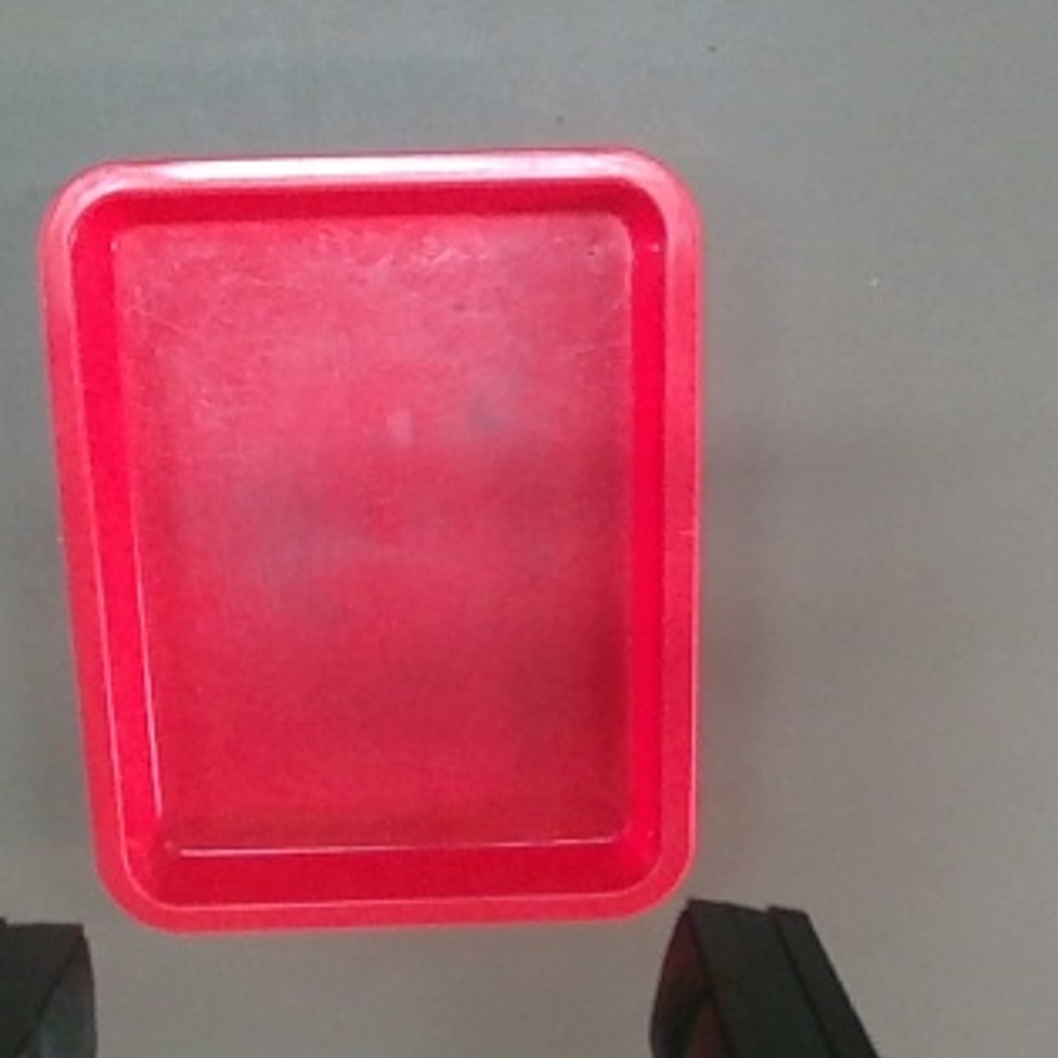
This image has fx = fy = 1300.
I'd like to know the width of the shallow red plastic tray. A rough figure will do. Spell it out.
twenty-six centimetres
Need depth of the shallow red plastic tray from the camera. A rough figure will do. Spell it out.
fifty-six centimetres
